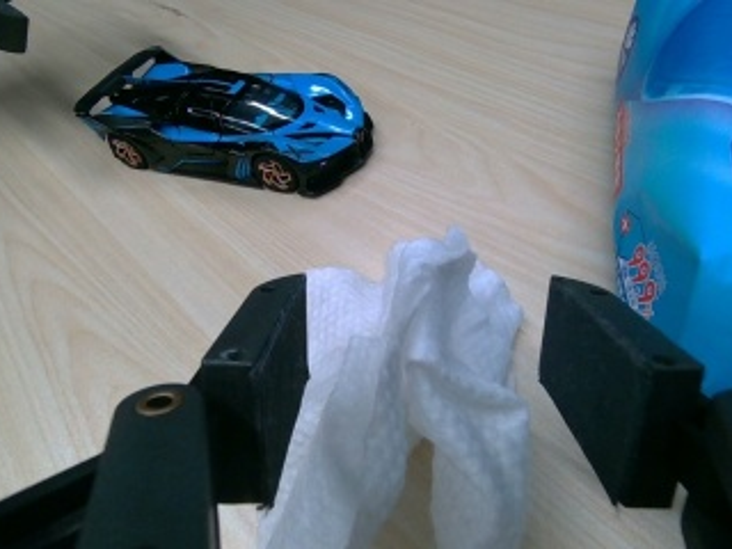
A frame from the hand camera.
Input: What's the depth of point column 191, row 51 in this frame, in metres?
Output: 0.357 metres.
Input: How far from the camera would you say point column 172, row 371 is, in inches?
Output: 7.2 inches.
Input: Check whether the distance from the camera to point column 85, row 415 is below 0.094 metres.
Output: No.
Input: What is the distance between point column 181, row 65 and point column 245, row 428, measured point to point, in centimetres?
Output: 25.6 centimetres.
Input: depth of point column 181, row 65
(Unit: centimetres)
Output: 27.1 centimetres.
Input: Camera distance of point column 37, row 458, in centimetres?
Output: 16.8 centimetres.
